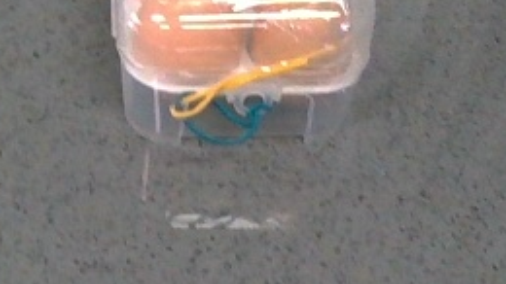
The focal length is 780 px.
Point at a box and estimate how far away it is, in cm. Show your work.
Pixel: (244, 8)
Edge pixels: (111, 14), (372, 14)
Span in the image = 372 - 111 = 261 px
True span ~ 9.8 cm
Depth = focal length * true span / span in the image = 780 * 9.8 / 261 = 29.3 cm
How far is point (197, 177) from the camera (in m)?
0.305
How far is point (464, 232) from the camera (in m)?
0.300
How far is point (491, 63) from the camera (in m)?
0.379
